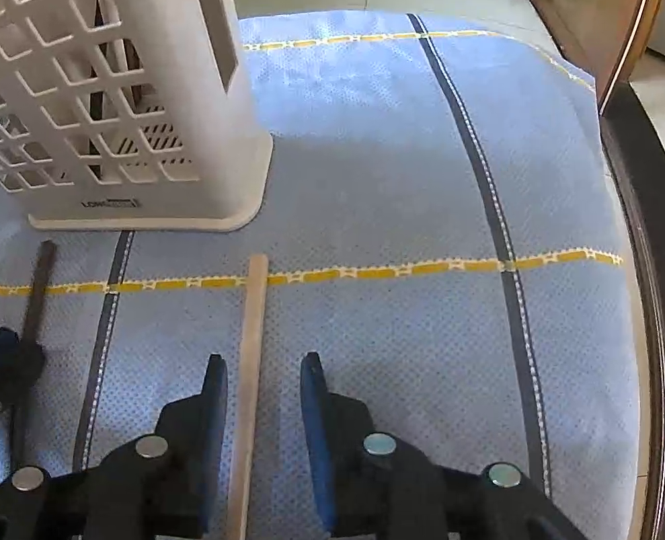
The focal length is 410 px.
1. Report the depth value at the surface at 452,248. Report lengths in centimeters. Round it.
16 cm.
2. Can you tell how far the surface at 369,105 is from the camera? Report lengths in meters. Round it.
0.21 m.
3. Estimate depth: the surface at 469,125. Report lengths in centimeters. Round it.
20 cm.
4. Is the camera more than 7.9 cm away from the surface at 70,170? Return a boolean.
True
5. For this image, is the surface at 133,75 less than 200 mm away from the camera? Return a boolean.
True
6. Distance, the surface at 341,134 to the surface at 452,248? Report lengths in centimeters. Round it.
8 cm.
